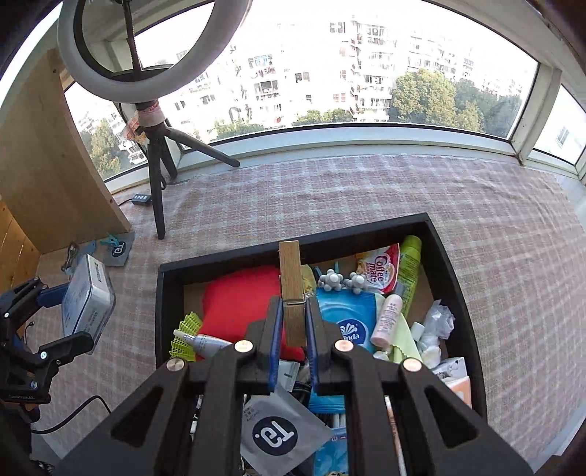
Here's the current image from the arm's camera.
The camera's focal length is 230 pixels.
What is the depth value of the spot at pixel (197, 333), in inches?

Close to 7.8 in.

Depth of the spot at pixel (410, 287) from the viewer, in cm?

Around 22.9 cm.

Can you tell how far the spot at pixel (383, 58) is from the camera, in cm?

That's 26.4 cm.

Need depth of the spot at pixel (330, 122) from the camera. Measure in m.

About 0.389 m.

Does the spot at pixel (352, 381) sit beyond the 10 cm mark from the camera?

nope

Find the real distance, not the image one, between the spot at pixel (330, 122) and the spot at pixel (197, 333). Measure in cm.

Somewhere around 41.2 cm.

